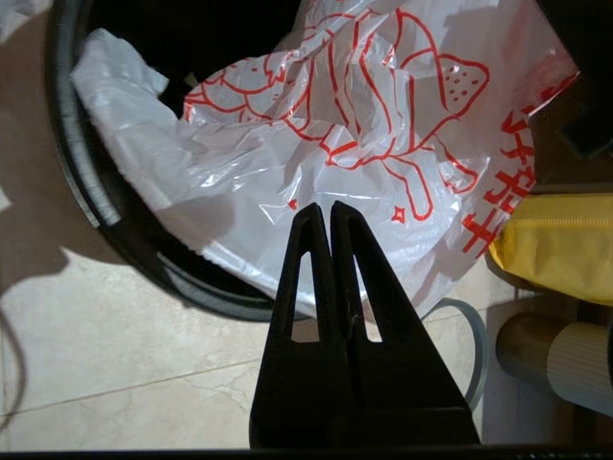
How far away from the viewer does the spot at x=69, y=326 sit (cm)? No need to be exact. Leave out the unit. 43
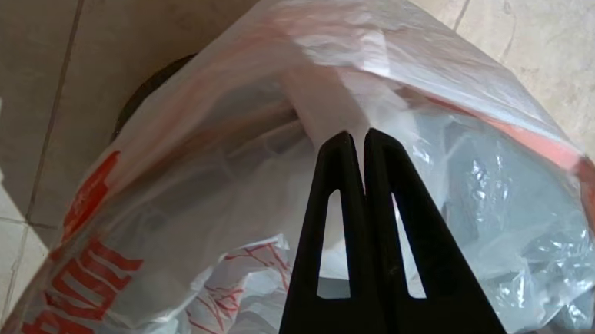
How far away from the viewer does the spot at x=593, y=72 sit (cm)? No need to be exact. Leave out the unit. 55
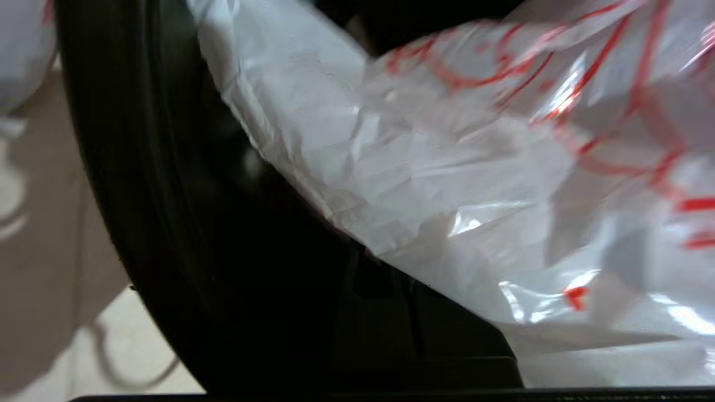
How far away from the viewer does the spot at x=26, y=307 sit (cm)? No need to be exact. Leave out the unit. 28
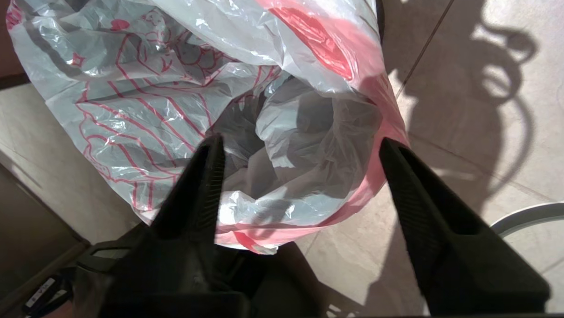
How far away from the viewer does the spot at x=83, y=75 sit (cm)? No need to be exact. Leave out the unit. 20
